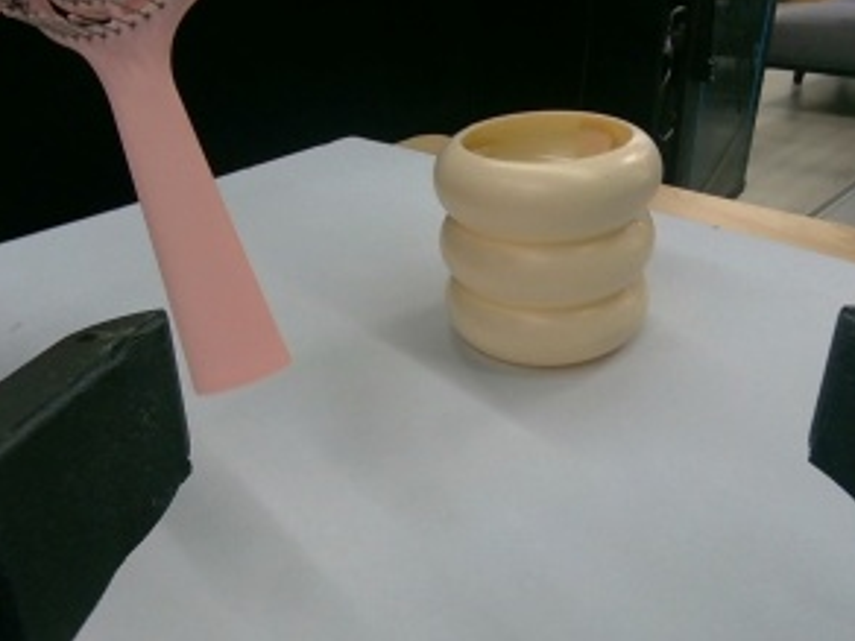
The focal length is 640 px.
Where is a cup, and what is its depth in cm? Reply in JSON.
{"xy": [551, 238], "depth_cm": 26.7}
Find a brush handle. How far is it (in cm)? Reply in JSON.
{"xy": [194, 238], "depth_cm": 19.2}
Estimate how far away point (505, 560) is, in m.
0.218
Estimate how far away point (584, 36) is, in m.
1.290
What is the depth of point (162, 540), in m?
0.236
